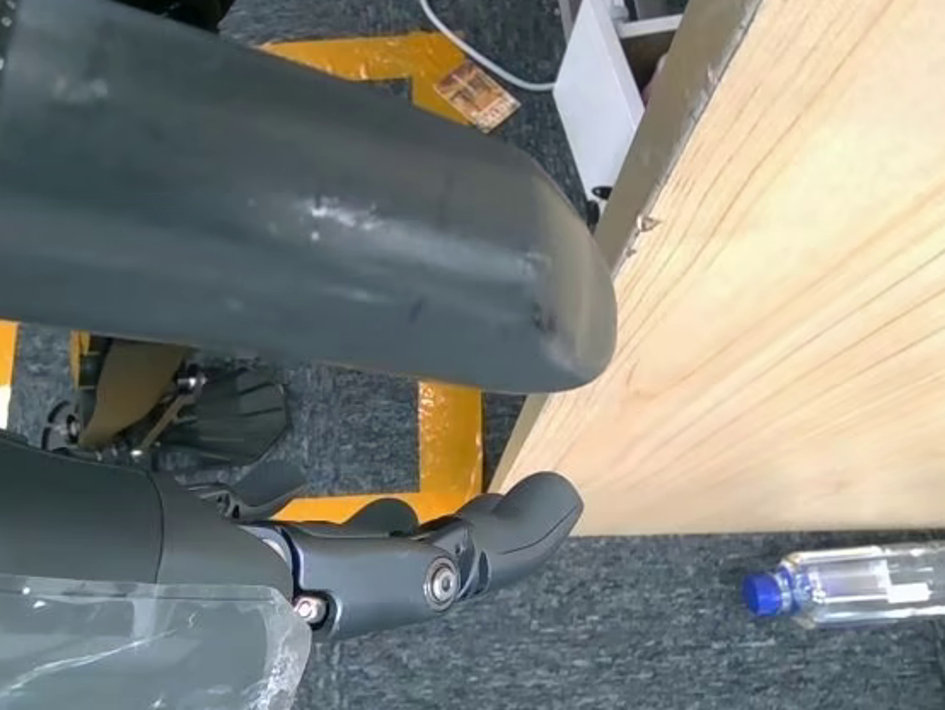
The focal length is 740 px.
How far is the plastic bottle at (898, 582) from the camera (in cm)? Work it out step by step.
Physical span ~ 5.7 cm
Edge pixels: (896, 543), (901, 620)
Apparent span = sqrt((901 - 896)**2 + (620 - 543)**2) = 77 px
Distance = focal length * physical span / apparent span = 740 * 5.7 / 77 = 54.8 cm
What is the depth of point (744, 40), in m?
0.08
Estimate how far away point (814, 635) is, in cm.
57.9
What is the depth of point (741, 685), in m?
0.57
